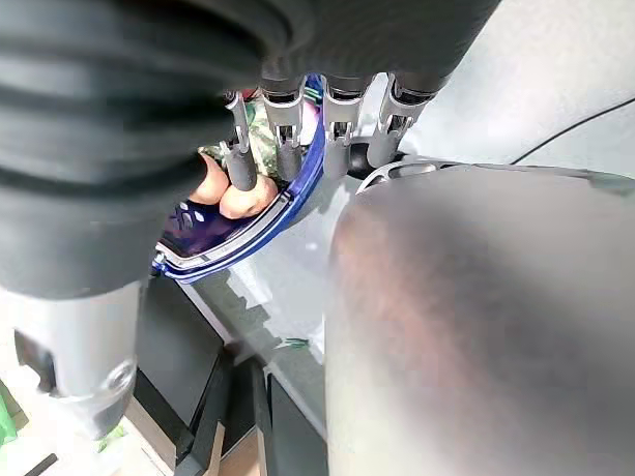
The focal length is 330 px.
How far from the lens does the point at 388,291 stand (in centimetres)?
10.3

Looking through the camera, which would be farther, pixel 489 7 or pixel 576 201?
pixel 576 201

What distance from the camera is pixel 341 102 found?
0.130m

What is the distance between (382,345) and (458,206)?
0.187ft

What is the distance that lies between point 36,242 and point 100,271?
0.036ft

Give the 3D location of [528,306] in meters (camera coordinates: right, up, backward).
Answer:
(0.055, -0.018, -0.087)

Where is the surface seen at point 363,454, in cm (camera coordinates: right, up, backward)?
(1.3, -6.1, -9.1)

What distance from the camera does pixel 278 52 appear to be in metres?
0.066

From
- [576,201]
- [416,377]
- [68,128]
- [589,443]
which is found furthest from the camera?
[576,201]

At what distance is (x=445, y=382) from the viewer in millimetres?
81

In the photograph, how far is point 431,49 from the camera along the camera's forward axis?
80mm

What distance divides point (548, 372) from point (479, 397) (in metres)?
0.016

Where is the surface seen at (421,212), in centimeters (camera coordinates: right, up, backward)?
(3.7, 0.9, -12.0)

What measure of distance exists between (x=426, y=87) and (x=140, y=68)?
0.091m

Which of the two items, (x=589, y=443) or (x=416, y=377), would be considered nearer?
(x=589, y=443)

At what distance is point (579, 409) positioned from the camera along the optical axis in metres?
0.069

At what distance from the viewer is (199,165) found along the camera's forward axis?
0.065 meters

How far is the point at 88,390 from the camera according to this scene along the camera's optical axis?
0.231 feet

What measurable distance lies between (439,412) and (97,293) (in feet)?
0.261

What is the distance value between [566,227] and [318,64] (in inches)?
3.48

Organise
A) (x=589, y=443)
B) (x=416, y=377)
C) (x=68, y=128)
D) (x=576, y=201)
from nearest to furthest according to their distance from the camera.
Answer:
(x=68, y=128) < (x=589, y=443) < (x=416, y=377) < (x=576, y=201)

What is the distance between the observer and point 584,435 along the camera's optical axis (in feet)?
0.215

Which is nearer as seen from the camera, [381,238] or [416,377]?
[416,377]
